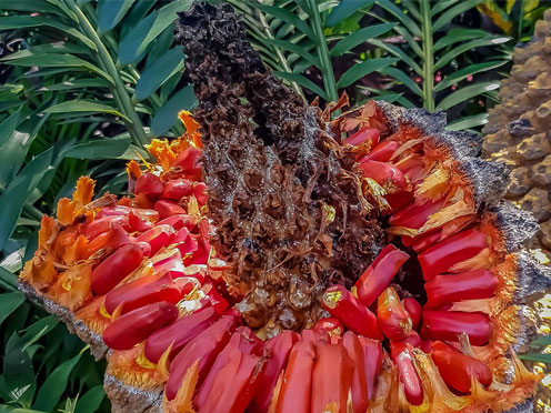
The camera depth at the red seed at (200, 353) is 34.9 centimeters.
Edge to edge, the red seed at (200, 353) spans 1.4 centimeters.
Physically, the red seed at (200, 353) is about 4.4 centimeters in length.
